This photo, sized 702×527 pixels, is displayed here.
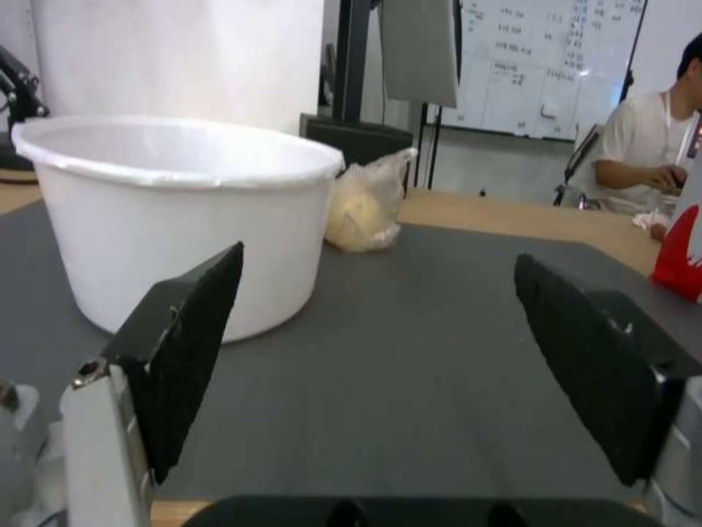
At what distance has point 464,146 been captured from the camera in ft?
10.147

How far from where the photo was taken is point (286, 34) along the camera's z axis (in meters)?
0.717

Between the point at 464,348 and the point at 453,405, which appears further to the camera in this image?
the point at 464,348

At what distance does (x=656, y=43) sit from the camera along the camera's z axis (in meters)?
2.758

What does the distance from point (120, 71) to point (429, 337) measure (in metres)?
0.753

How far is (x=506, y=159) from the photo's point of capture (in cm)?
316.3

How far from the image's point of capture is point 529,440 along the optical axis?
20.1 centimetres

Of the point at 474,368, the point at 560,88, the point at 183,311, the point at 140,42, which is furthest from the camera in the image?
the point at 560,88

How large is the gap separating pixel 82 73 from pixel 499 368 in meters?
0.850

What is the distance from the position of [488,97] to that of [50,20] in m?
2.788

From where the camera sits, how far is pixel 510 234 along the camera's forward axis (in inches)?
22.04

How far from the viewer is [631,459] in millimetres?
84

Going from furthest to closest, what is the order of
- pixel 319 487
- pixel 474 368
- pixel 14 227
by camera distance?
pixel 14 227 → pixel 474 368 → pixel 319 487

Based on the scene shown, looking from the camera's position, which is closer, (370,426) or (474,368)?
(370,426)

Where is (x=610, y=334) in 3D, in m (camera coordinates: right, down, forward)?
(0.066, 0.013, 0.089)

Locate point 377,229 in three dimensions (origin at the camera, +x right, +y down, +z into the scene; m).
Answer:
(0.030, -0.030, 0.400)

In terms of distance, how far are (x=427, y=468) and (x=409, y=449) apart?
12 millimetres

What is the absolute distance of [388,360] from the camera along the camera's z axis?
0.244 meters

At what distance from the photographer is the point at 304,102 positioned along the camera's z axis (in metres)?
0.753

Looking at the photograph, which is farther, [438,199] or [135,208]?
[438,199]

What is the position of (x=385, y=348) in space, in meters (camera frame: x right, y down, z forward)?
(0.025, 0.045, 0.254)

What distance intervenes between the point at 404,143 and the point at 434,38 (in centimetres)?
121.7

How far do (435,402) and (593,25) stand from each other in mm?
3424
